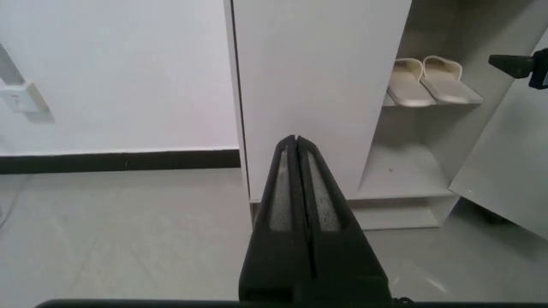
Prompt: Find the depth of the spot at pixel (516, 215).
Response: The estimated depth of the spot at pixel (516, 215) from the camera is 49.3 cm.

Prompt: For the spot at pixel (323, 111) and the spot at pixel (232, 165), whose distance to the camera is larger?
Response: Checking the spot at pixel (323, 111) against the spot at pixel (232, 165), the farther from the camera turns out to be the spot at pixel (232, 165).

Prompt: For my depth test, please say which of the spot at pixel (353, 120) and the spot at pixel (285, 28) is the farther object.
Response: When the spot at pixel (353, 120) and the spot at pixel (285, 28) are compared by camera distance, the farther is the spot at pixel (353, 120).

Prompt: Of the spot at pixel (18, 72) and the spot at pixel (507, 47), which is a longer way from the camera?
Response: Of the two, the spot at pixel (18, 72) and the spot at pixel (507, 47), the farther is the spot at pixel (18, 72).

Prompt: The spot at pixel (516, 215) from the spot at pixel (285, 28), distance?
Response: Taking depth into account, the spot at pixel (516, 215) and the spot at pixel (285, 28) are 52.7 cm apart.

